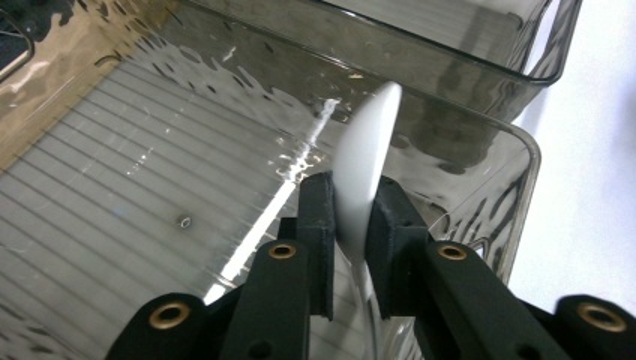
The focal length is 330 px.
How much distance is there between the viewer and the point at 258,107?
7.71 inches

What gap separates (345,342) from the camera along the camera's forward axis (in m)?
0.15

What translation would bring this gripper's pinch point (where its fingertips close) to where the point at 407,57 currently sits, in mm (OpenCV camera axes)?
(29, -60, 30)

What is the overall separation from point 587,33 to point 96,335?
1.214 ft

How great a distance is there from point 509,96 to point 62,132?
251 millimetres

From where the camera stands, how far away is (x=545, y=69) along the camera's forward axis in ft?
0.46

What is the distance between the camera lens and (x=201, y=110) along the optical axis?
0.21 meters

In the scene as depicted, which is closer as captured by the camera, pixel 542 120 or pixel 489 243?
pixel 489 243

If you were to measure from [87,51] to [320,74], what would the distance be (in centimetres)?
17.2

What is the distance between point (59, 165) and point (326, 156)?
161 millimetres

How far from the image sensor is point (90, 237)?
0.576 ft

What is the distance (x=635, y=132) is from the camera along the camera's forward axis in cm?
20.4

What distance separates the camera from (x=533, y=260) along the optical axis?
0.558ft

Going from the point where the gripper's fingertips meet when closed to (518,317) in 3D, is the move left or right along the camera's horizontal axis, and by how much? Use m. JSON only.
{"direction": "right", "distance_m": 0.021}

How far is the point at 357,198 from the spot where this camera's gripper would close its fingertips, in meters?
0.02

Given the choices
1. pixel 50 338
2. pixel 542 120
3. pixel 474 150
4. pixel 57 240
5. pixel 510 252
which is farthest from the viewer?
pixel 542 120

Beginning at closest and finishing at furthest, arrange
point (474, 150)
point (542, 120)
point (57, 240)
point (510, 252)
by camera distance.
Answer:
1. point (510, 252)
2. point (474, 150)
3. point (57, 240)
4. point (542, 120)

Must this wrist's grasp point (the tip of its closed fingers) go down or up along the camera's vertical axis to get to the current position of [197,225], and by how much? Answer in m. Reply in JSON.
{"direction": "down", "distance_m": 0.019}

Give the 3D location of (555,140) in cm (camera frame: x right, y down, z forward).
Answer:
(15.0, -2.4, 20.2)

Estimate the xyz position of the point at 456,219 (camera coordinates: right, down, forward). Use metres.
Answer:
(0.070, 0.020, 0.161)

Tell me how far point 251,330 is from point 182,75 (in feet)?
0.65

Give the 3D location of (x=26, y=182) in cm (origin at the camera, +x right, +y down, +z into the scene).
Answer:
(-17.1, 0.2, 19.0)

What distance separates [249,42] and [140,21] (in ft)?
0.27

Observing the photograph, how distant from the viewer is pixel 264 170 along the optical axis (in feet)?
0.63

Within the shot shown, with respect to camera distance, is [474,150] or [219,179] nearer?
[474,150]

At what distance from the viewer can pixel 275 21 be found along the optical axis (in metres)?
0.16
